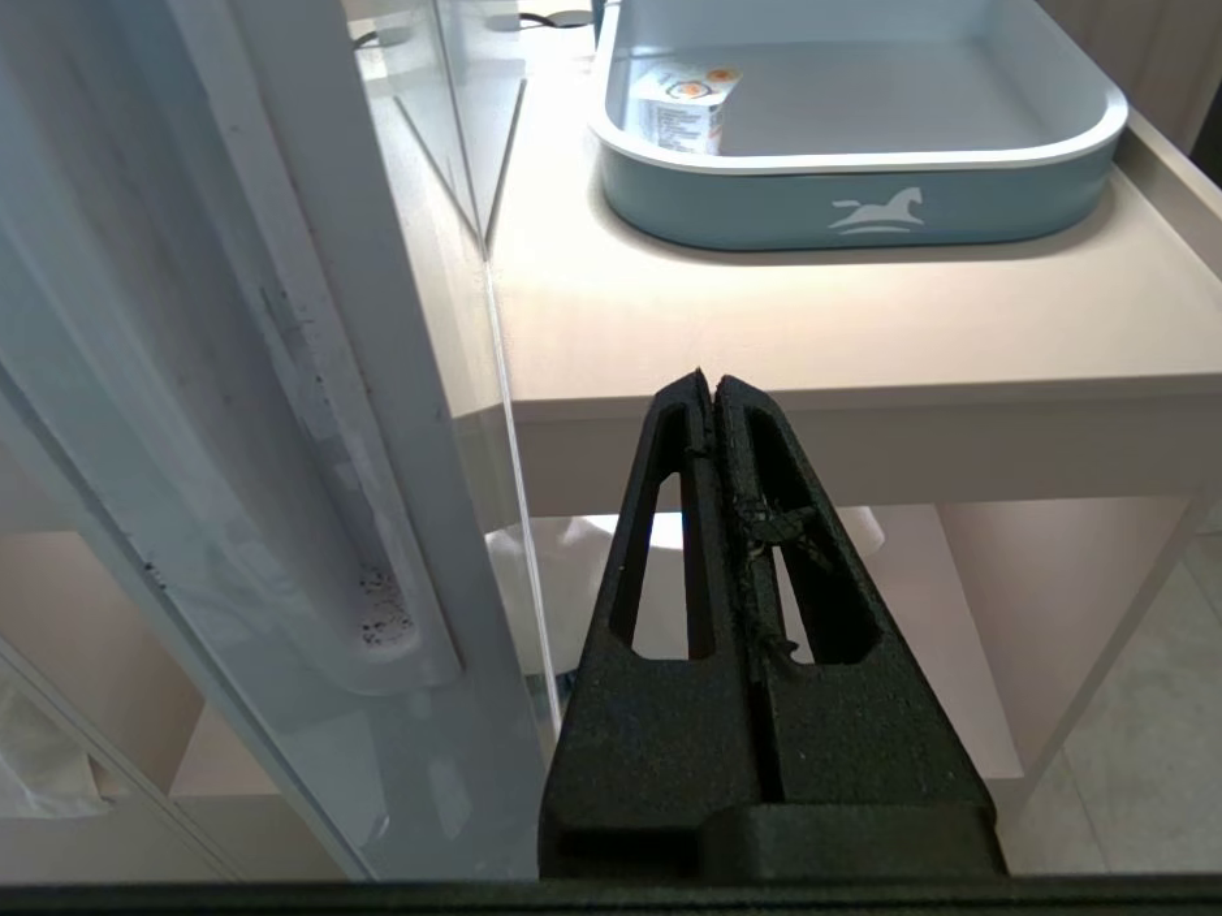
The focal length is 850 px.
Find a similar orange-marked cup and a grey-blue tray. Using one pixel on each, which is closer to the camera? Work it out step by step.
Similar orange-marked cup: pixel (689, 109), depth: about 54.4 cm
Grey-blue tray: pixel (860, 173), depth: about 48.9 cm
Depths: 48.9 < 54.4
Closer to the camera: grey-blue tray
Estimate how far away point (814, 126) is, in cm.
65.5
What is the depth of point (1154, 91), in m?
1.010
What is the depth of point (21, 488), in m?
0.492
